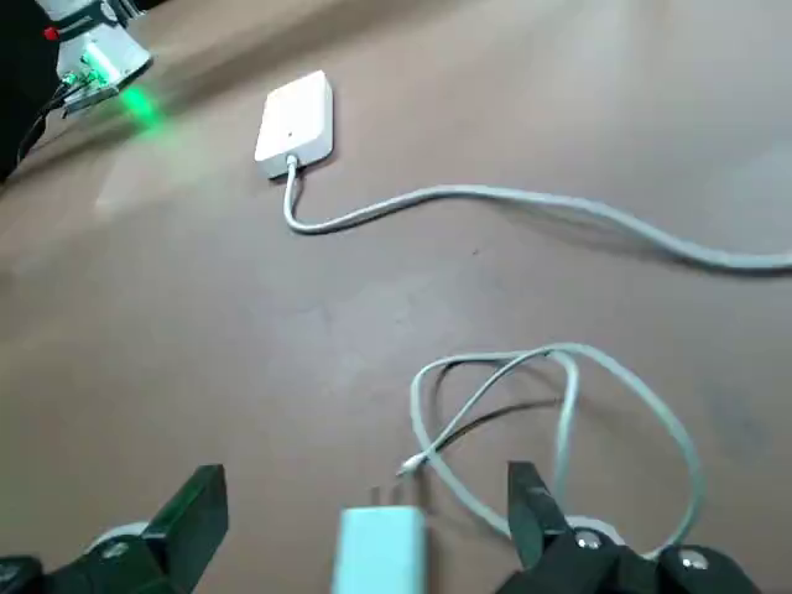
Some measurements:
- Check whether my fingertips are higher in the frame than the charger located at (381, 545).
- Yep.
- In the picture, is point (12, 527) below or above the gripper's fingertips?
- Below.
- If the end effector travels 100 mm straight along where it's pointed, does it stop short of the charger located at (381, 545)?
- Nope.
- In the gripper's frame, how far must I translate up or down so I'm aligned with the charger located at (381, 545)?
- 78 mm down.
